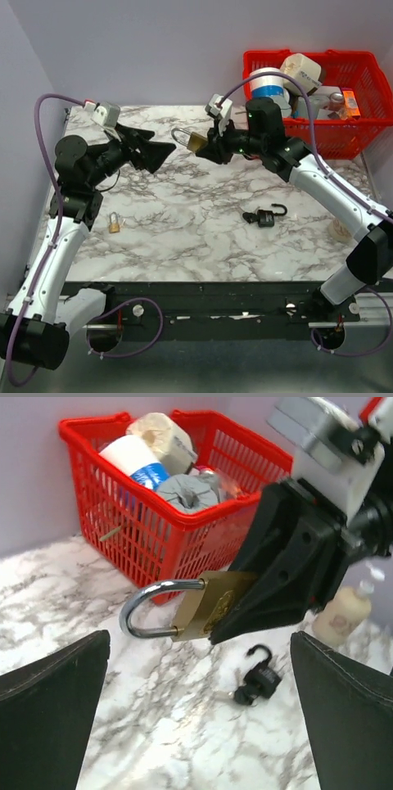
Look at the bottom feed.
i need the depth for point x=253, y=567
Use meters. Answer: That's 0.253 meters.
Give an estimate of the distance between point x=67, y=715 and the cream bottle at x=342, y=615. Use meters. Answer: Estimated: 0.626 meters.
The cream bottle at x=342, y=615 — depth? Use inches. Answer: It's roughly 25.0 inches from the lens.
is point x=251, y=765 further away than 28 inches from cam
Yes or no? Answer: no
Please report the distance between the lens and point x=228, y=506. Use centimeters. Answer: 50.3 centimeters from the camera.
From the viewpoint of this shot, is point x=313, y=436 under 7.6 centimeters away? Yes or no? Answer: no
